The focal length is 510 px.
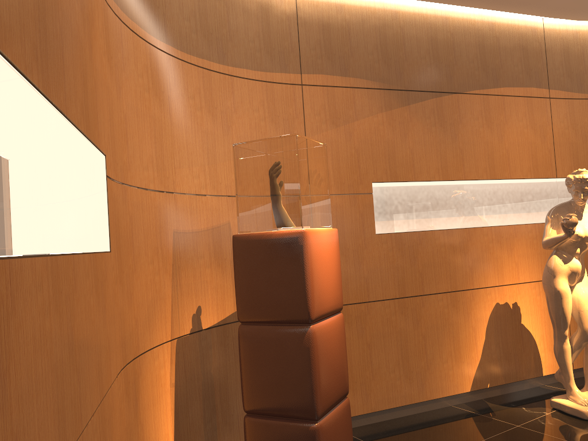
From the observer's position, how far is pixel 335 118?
3890 mm

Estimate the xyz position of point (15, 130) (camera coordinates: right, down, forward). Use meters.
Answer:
(-0.59, -0.19, 1.07)

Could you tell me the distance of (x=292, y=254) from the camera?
2.61 meters

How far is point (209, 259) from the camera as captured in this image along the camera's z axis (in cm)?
322

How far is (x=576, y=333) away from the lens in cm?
390

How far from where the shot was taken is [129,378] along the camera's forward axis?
232cm

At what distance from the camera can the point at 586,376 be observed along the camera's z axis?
404 cm

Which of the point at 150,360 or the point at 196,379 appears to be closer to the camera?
the point at 150,360

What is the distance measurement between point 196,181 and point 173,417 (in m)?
1.38

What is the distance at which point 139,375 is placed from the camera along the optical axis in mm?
2467

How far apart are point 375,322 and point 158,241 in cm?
189

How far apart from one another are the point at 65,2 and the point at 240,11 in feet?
7.16

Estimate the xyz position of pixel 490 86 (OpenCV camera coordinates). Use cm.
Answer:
(173, -117, 447)

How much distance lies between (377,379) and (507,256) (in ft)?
5.25

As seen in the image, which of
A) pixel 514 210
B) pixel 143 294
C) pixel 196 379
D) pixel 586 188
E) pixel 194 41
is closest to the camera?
pixel 143 294

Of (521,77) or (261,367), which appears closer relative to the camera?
(261,367)

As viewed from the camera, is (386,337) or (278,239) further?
(386,337)

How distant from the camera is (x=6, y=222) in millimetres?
985

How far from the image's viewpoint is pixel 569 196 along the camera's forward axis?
4734 millimetres

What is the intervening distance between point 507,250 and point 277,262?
2.64 metres

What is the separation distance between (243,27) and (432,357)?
2.90 m

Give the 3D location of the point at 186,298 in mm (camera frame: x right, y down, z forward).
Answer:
(-632, 462, 3005)

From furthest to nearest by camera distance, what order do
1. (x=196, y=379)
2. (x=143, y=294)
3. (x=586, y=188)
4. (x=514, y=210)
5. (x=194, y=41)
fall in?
(x=514, y=210)
(x=586, y=188)
(x=194, y=41)
(x=196, y=379)
(x=143, y=294)
